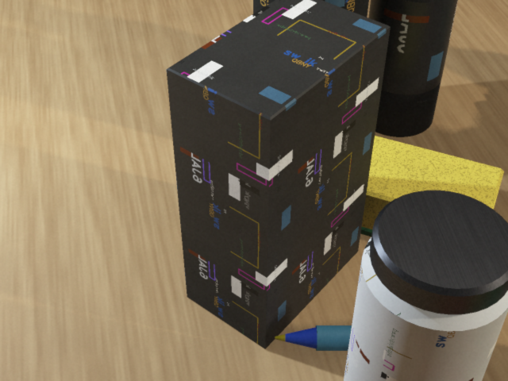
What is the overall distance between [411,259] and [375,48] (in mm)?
130

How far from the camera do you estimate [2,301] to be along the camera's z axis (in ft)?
1.519

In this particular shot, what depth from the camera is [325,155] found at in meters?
0.384

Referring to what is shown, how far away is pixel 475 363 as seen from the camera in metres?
0.312

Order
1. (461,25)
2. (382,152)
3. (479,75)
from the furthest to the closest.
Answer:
(461,25), (479,75), (382,152)

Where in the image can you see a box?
[275, 158]

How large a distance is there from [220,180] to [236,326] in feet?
0.368

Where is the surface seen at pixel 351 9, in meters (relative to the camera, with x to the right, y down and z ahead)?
(0.061, -0.113, 0.470)

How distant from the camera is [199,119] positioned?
0.355 metres

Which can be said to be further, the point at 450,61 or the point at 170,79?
the point at 450,61

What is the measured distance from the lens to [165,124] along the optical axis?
59.2cm

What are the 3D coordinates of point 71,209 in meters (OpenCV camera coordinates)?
(-0.126, 0.013, 0.521)

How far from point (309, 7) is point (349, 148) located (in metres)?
0.077

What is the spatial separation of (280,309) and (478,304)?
16.2cm

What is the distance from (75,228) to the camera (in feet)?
1.667

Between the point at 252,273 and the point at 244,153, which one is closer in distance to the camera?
the point at 244,153

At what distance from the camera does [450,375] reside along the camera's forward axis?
0.312 metres

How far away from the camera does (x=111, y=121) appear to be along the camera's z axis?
1.947 ft
